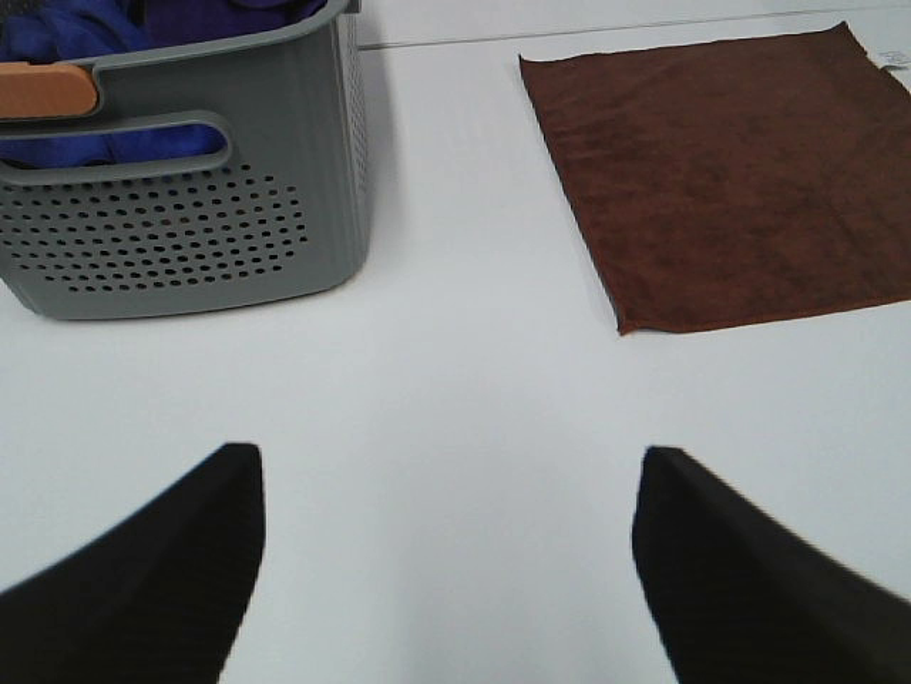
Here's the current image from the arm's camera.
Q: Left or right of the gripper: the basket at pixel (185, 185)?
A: Hmm, left.
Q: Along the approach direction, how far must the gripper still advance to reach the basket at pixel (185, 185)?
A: The basket at pixel (185, 185): 27.8 cm.
